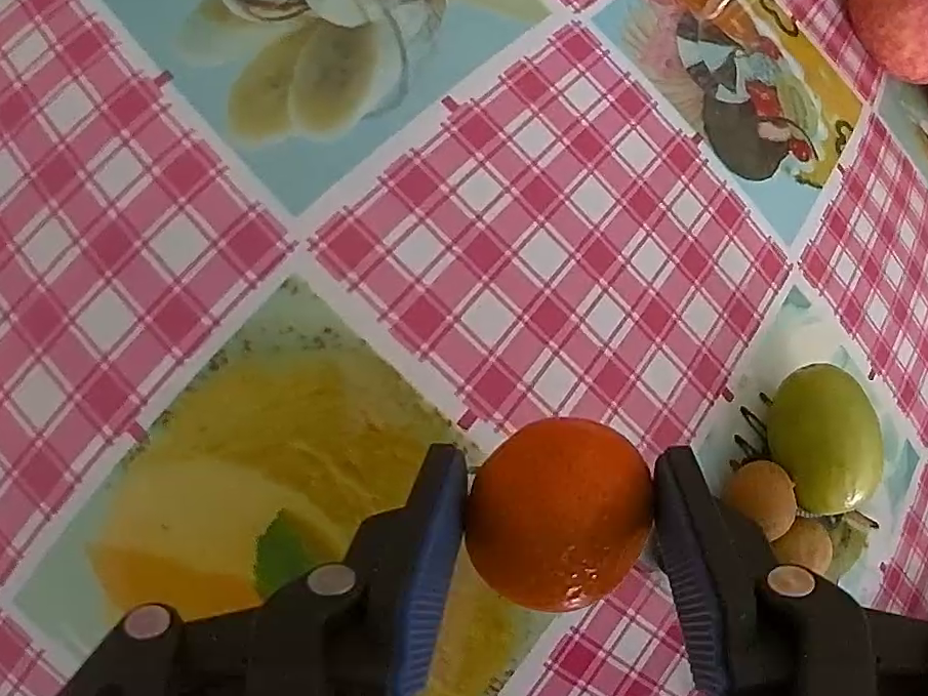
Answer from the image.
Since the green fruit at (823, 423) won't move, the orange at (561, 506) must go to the right in the image to meet it.
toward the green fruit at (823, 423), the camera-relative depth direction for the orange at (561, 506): farther
